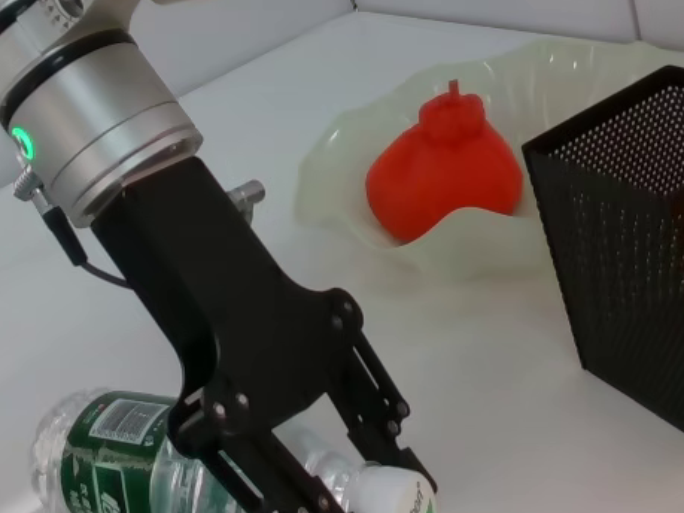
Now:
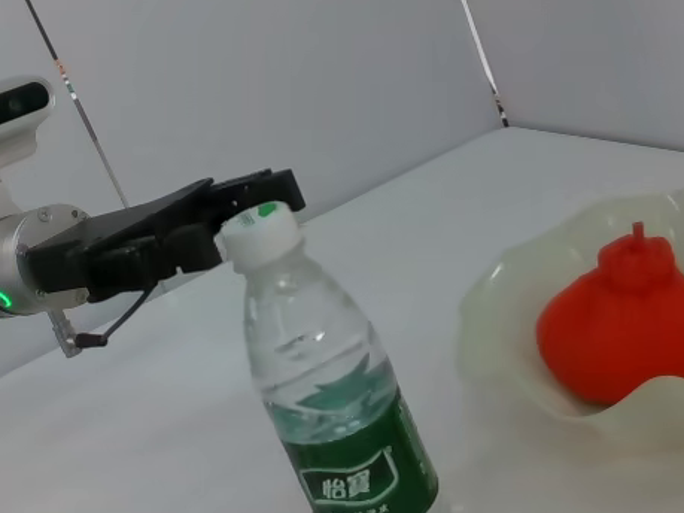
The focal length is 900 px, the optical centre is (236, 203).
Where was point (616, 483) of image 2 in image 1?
[425, 307]
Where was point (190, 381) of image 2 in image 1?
[49, 251]
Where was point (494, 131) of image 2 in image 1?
[344, 16]
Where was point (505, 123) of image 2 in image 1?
[355, 7]
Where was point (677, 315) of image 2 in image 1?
[483, 163]
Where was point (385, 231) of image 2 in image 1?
[239, 110]
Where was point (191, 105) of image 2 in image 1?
out of view
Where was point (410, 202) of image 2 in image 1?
[264, 82]
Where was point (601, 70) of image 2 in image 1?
out of view
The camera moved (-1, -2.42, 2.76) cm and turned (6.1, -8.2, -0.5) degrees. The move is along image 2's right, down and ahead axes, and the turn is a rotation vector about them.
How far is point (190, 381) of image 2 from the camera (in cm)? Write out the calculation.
Same point in image 1: (49, 251)
Lens distortion: small
Corrected for the turn = (49, 251) rotated by (-6.1, 8.2, 0.5) degrees = (178, 345)
Shift in y = 345 − 381 = -36 px
Pixels from centre = 345 − 203 = 142 px
Depth = (focal length × move down − pixels from centre × move ahead) / shift = (900 × (-2.42) − 142 × 2.76) / (-36) = (-2178 − 391.92) / (-36) = -2569.92 / (-36) = 71.4 cm
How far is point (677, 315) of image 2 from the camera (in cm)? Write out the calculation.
Same point in image 1: (483, 163)
Lens distortion: small
Corrected for the turn = (483, 163) rotated by (-6.1, 8.2, 0.5) degrees = (629, 262)
Shift in y = 262 − 315 = -53 px
Pixels from centre = 262 − 203 = 59 px
Depth = (focal length × move down − pixels from centre × move ahead) / shift = (900 × (-2.42) − 59 × 2.76) / (-53) = (-2178 − 162.84) / (-53) = -2340.84 / (-53) = 44.2 cm
